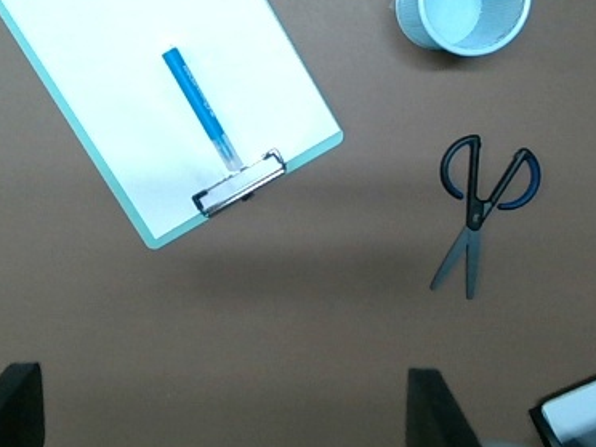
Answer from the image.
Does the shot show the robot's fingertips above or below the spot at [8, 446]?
above
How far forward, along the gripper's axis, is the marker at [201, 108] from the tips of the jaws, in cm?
42.4 centimeters
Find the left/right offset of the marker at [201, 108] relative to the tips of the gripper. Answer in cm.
5.1 centimeters to the left
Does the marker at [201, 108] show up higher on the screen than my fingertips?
yes
